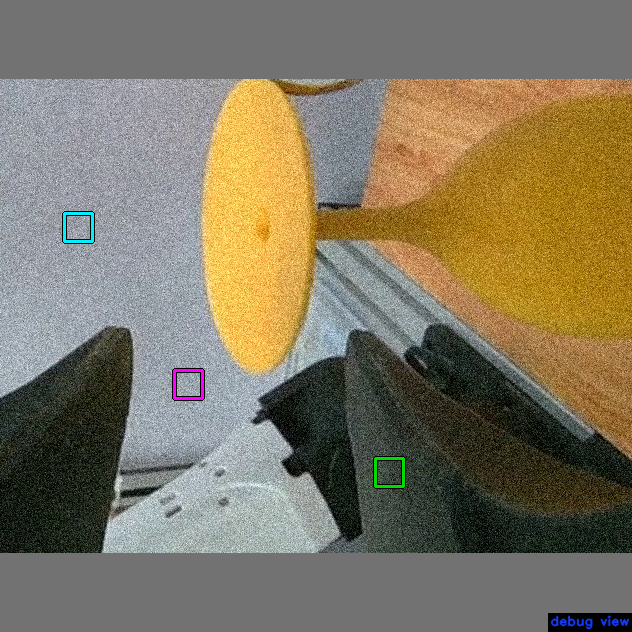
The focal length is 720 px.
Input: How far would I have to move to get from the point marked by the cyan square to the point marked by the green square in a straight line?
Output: Approximately 545 millimeters.
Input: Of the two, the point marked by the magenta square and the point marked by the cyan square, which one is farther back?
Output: The point marked by the magenta square is deeper.
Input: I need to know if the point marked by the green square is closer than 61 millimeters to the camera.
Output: No
